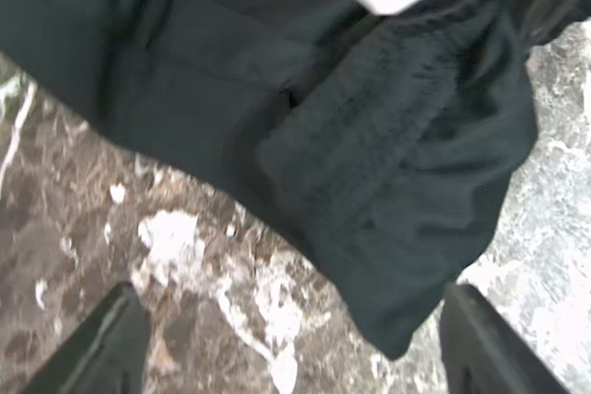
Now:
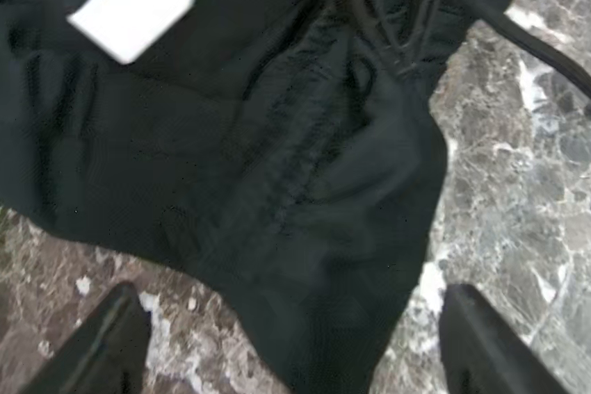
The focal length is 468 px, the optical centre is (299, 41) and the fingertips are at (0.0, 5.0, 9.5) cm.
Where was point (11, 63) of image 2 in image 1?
out of view
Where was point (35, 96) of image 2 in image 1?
out of view
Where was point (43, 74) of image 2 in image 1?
out of view
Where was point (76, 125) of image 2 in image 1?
[145, 36]
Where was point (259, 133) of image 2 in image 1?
[365, 85]
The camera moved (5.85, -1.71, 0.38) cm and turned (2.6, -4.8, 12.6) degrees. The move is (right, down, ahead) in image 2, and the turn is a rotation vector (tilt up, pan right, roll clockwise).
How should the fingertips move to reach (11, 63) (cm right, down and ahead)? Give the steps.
Same point in image 1: out of view, so can't triangulate
Estimated depth ≈ 25.2 cm
Right of the camera = (x − centre x) × depth ÷ focal length = (11 − 299) × 25.2 ÷ 468 = -15.5 cm
Down from the camera = (y − centre y) × depth ÷ focal length = (63 − 41) × 25.2 ÷ 468 = 1.2 cm
From the fingertips = (right, down, depth) − fingertips = (-15.5, 1.2, 25.2) − (0.0, 5.0, 9.5) = (-15.5, -3.8, 15.7) cm
If I closed now, would that point be between the fingertips? no
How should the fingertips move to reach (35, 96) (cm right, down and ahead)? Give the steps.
Same point in image 1: out of view, so can't triangulate
Estimated depth ≈ 25.1 cm
Right of the camera ≈ -14.2 cm
Down from the camera ≈ 2.8 cm
From the fingertips = (right, down, depth) − fingertips = (-14.2, 2.8, 25.1) − (0.0, 5.0, 9.5) = (-14.2, -2.2, 15.6) cm
If I closed now, would that point be between the fingertips? no
